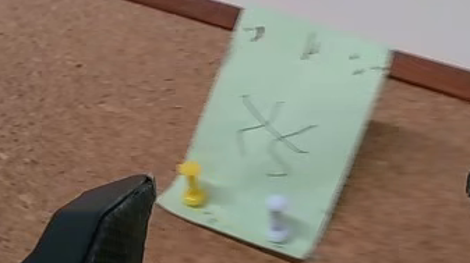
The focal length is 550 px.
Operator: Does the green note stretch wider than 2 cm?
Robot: yes
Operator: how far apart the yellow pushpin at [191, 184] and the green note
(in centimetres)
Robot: 3 cm
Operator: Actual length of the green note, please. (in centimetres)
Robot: 7 cm
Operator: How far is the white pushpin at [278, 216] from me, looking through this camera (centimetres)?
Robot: 16 cm
